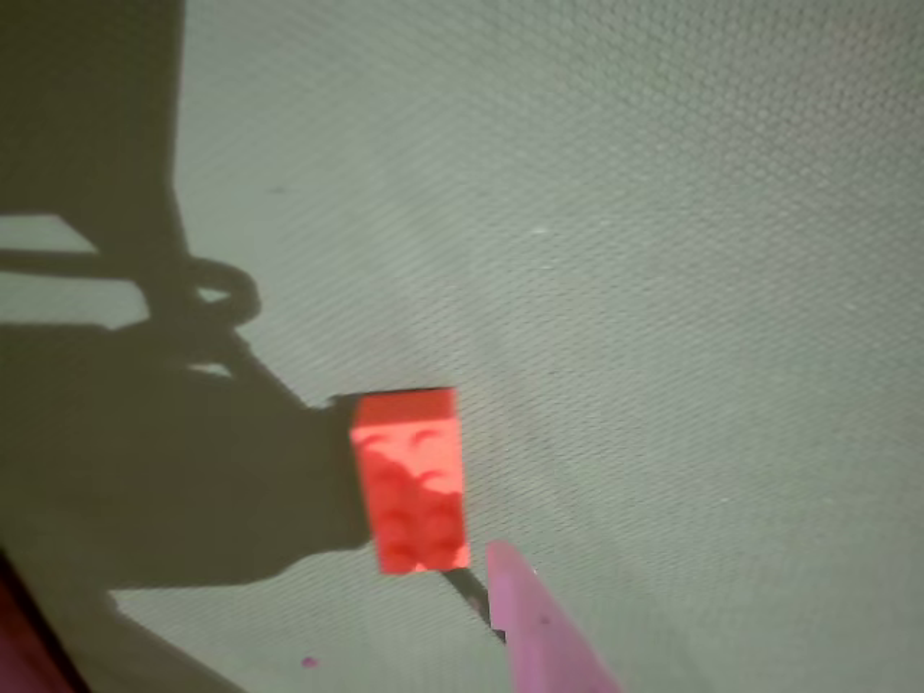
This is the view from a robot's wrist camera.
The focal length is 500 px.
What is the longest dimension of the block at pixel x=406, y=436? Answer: About 3.2 centimeters.
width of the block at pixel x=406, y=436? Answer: I'd estimate 1.6 centimeters.
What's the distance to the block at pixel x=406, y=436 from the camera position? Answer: The depth is 7.6 centimeters.
